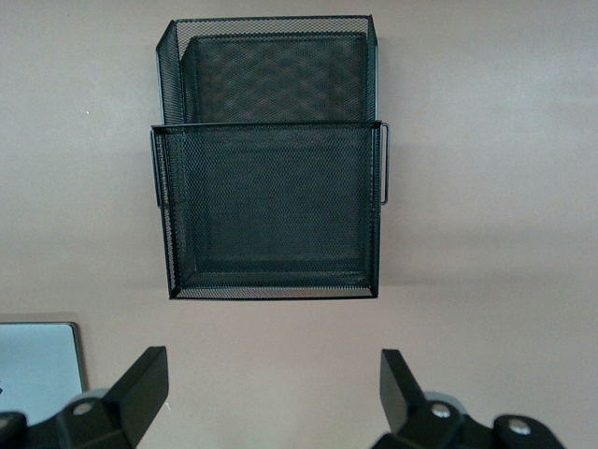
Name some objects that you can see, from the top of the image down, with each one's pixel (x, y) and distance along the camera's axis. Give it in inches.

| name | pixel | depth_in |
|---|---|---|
| black wire mesh basket | [295, 68] | 20.3 |
| black wire mesh basket | [249, 210] | 21.5 |
| silver tablet | [41, 367] | 24.2 |

